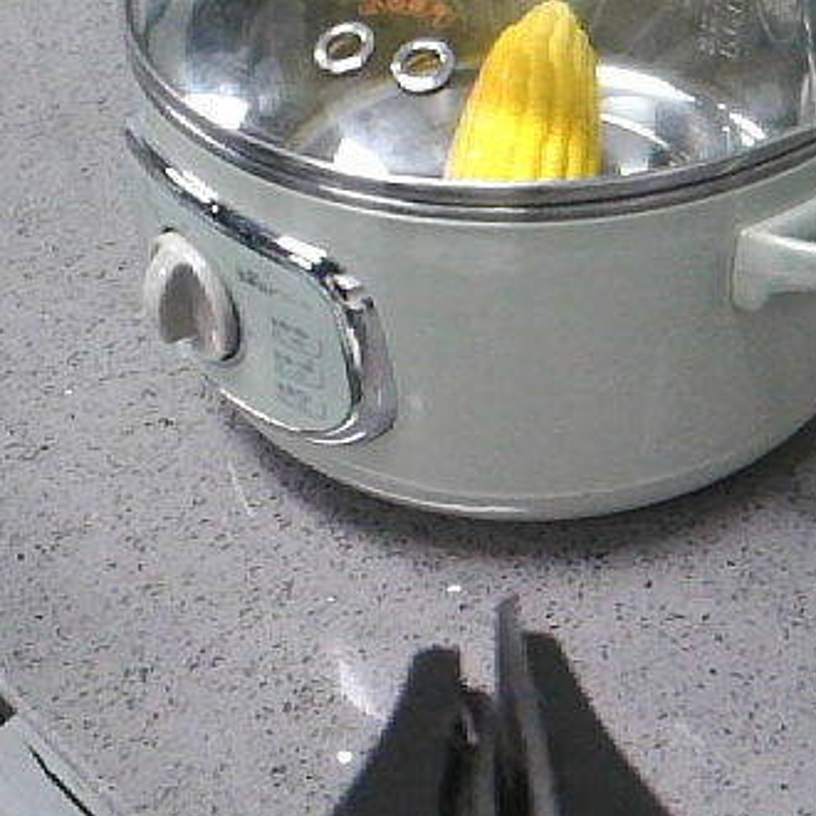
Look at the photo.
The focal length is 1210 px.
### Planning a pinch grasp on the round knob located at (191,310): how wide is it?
The physical width of the round knob located at (191,310) comes out to 1.4 inches.

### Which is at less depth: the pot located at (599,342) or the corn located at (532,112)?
For the pot located at (599,342) versus the corn located at (532,112), closer to the camera is the pot.

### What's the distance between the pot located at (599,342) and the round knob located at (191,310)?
The vector from the pot located at (599,342) to the round knob located at (191,310) has a length of 4.7 inches.

